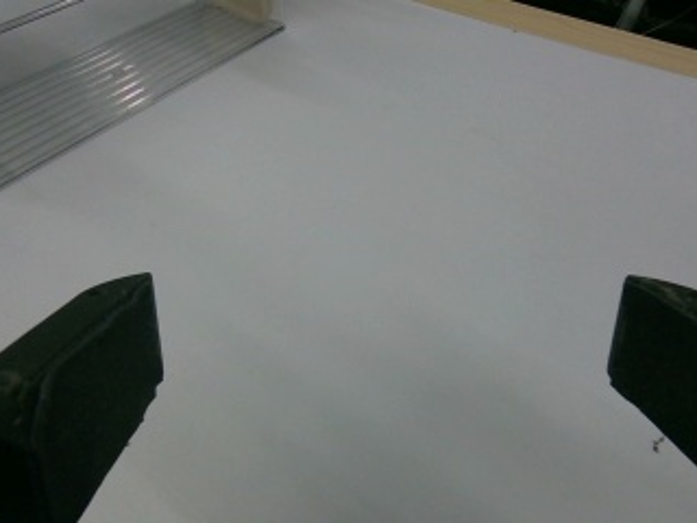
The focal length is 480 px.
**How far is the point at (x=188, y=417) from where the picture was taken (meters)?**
0.18 meters.

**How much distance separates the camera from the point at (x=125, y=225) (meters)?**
Maybe 0.24 meters.

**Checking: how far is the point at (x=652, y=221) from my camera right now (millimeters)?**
238 millimeters or so.

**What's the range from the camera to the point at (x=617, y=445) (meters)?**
Approximately 0.17 meters.

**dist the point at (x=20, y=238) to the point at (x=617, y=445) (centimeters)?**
That's roughly 28 centimeters.

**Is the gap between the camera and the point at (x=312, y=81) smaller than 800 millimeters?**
Yes

